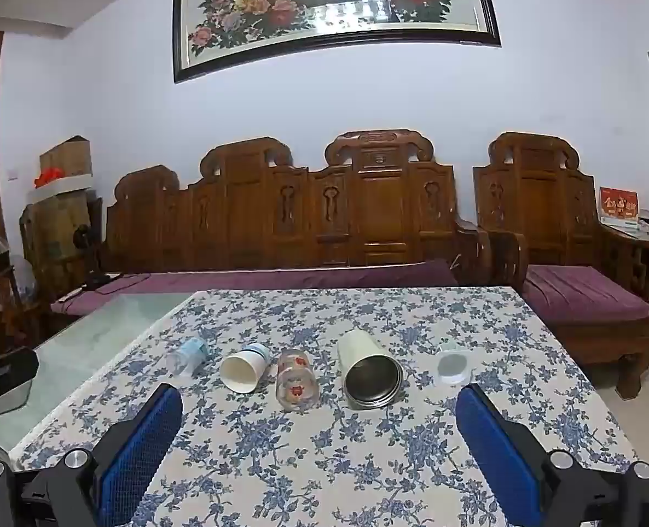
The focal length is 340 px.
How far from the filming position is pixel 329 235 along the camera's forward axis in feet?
5.338

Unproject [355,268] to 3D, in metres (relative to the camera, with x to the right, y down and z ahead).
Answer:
(0.140, 0.023, 1.527)

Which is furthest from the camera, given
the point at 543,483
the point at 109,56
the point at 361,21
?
the point at 109,56

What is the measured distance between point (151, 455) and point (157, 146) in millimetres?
2122

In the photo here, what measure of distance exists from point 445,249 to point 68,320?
190.0cm

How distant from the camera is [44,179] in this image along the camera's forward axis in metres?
1.609

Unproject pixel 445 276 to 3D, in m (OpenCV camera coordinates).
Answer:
(0.496, 0.049, 1.321)

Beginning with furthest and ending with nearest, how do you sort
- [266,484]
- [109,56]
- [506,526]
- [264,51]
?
[109,56] → [264,51] → [266,484] → [506,526]

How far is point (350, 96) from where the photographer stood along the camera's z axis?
1.536 m

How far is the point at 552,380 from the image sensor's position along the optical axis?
459mm

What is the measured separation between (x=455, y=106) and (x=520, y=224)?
0.651 m

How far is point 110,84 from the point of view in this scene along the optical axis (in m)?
1.756

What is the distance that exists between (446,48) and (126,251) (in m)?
2.187

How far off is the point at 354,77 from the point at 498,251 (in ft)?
3.589

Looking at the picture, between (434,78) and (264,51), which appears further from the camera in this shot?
(264,51)

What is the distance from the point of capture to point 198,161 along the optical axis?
5.814ft

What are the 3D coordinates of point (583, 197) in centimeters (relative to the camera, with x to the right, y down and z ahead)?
(131.5, -37.1, 132.8)

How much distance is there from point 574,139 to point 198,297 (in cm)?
191.0

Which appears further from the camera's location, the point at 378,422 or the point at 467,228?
the point at 467,228

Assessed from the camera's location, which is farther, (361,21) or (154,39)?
(154,39)

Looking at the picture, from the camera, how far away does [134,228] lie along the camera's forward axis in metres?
1.876

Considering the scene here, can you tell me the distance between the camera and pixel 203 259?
1.780 meters

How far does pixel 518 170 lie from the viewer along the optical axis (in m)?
1.410
